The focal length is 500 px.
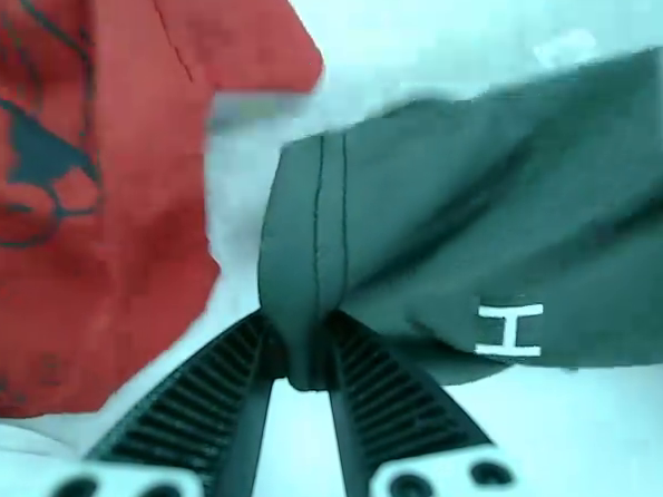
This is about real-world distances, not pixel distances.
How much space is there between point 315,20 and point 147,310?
0.124 metres

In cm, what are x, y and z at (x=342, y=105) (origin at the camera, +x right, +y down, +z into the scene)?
(0.4, -5.4, 18.9)

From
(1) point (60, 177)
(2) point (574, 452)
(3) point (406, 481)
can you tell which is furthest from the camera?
(2) point (574, 452)

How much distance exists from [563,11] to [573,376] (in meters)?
0.139

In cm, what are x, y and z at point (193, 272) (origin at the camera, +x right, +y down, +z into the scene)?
(-5.3, 0.9, 19.1)

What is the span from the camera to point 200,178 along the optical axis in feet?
0.573

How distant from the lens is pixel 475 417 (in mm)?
216

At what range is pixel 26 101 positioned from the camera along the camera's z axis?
183 millimetres

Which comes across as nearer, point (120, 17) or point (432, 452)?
point (432, 452)

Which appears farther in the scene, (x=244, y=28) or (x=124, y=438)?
(x=244, y=28)

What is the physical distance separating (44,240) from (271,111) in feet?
0.306

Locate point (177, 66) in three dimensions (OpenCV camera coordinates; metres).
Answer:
(-0.048, -0.057, 0.156)

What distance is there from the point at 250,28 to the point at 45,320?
0.125m

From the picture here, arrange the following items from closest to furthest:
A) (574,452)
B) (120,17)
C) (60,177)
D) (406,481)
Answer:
(406,481), (120,17), (60,177), (574,452)

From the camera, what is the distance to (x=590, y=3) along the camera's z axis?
172 millimetres

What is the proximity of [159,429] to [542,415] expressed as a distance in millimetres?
176

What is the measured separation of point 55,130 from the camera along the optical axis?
184 millimetres

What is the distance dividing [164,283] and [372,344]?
0.104m

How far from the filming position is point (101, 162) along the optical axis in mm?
162

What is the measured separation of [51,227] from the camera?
0.177 meters

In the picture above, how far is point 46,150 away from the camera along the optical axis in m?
0.181

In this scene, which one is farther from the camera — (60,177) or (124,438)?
(60,177)

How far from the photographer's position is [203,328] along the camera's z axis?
218mm
